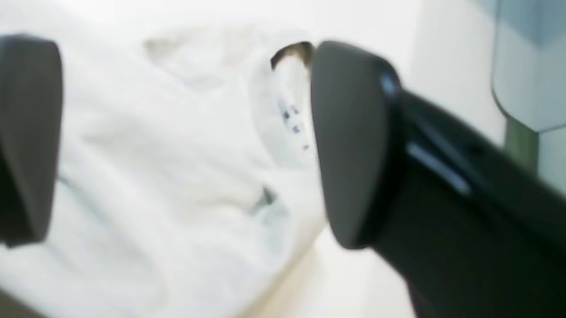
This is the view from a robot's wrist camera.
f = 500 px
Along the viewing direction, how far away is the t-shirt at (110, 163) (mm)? It's roughly 272 millimeters from the lens.
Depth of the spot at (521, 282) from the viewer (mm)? Looks like 70 millimeters.
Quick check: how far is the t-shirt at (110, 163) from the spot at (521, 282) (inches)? They're about 9.4 inches apart.
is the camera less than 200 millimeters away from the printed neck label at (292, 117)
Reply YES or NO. NO
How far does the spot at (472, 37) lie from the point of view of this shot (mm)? Around 550 millimeters.
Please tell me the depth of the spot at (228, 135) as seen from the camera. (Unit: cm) About 34.4 centimeters.
